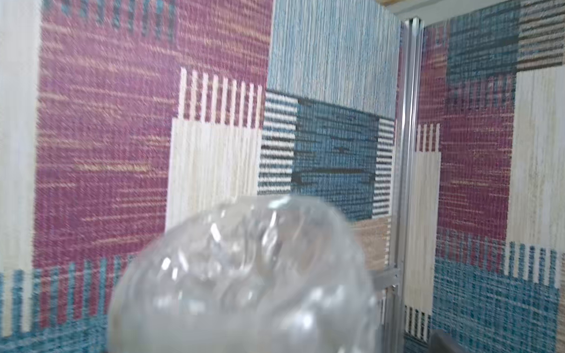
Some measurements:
depth to the spot at pixel <356, 178> - 651 mm
camera depth of the spot at pixel <138, 47> - 355 mm
depth diff the spot at pixel <411, 259> - the spot at pixel <522, 297> - 167 mm
viewer distance to the spot at pixel <71, 108> - 322 mm
3D dist the spot at pixel <411, 259> to the spot at pixel <138, 47> - 693 mm
camera depth of the spot at pixel <363, 128> - 649 mm
estimated depth of the spot at pixel <381, 174> - 713 mm
est. distance the spot at pixel <522, 297> to the spot at pixel <363, 128> - 417 mm
